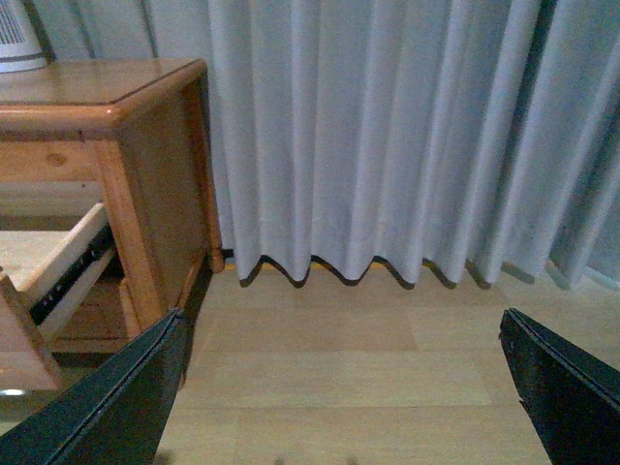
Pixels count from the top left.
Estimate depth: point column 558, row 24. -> 635 mm from the camera.
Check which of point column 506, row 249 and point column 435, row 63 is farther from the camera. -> point column 506, row 249
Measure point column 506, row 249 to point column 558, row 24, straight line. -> They're about 477 mm apart.
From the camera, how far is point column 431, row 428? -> Roughly 640 mm from the viewpoint.
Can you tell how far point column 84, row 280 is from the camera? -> Roughly 476 mm.
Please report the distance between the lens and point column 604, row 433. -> Its depth is about 70 mm.
